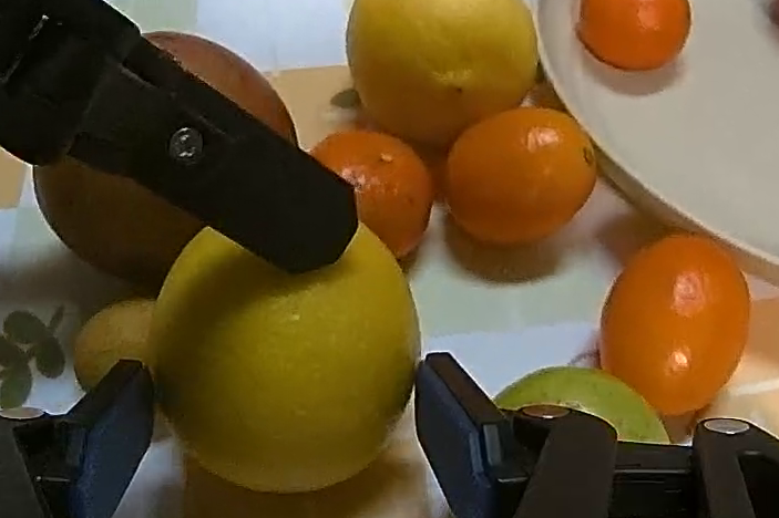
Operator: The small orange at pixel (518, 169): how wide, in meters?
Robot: 0.040 meters
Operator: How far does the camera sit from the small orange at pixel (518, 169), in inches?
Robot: 8.0 inches
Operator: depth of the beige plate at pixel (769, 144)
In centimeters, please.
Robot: 23.5 centimeters
